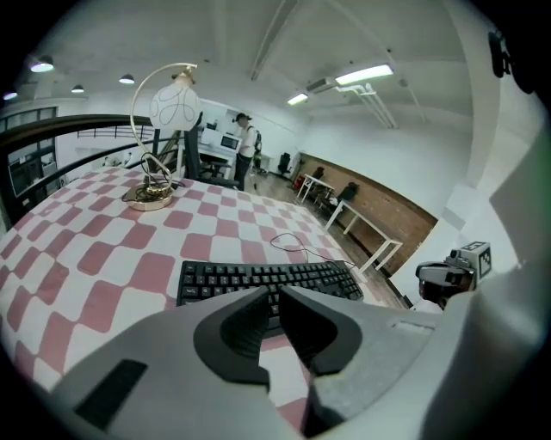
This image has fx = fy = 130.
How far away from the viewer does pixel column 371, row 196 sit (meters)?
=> 2.621
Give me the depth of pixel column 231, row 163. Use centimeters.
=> 175.4
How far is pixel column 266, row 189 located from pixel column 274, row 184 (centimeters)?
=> 92.1
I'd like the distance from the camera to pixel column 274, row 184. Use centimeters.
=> 446.8
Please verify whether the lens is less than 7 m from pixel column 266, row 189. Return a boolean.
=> true
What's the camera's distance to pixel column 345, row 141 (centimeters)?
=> 327.9
